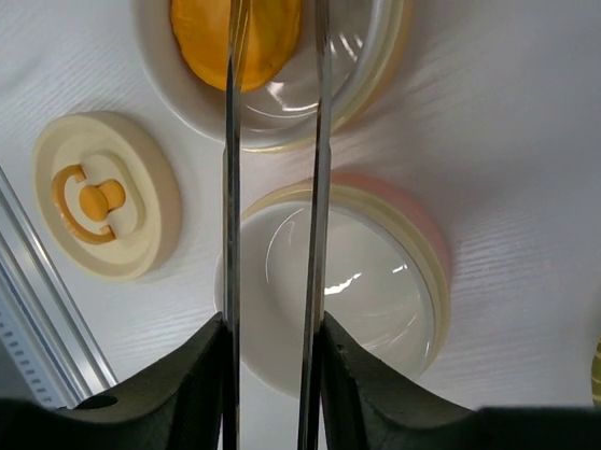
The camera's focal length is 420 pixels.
How far do I shift left or right to line up with the orange ball seen at x=204, y=41? Answer in a sentence. -> Measured left/right from the fingertips, the orange ball seen at x=204, y=41 sits 0.031 metres left.
to reach the empty pink bowl seen at x=367, y=280 do the jaws go right? -> yes
Guess how far the orange ball seen at x=204, y=41 is from the lens. Answer in a sentence. -> In this image, the depth of the orange ball seen at x=204, y=41 is roughly 0.188 metres.
The orange knob seen at x=106, y=194: still ahead of the fingertips after they advance 0.1 metres in the direction they face? -> yes
Left/right offset of the orange knob seen at x=106, y=194 with respect to the end effector? Answer in a sentence. -> Measured left/right from the fingertips, the orange knob seen at x=106, y=194 sits 0.110 metres left.
How far ahead of your fingertips is the empty pink bowl seen at x=367, y=280, counting only the way the gripper faces? Answer in a sentence. -> The forward distance from the fingertips along the gripper's pointing direction to the empty pink bowl seen at x=367, y=280 is 0.058 metres.
